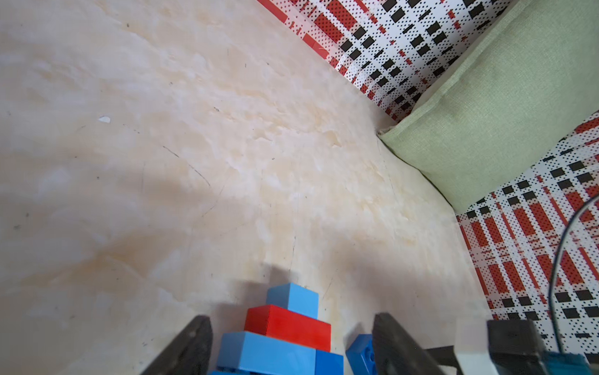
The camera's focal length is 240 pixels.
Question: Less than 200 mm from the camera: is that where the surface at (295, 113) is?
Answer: no

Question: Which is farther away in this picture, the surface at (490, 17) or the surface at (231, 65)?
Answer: the surface at (490, 17)

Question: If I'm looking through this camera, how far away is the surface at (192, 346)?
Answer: 78 mm

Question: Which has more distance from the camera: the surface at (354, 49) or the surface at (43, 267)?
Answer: the surface at (354, 49)

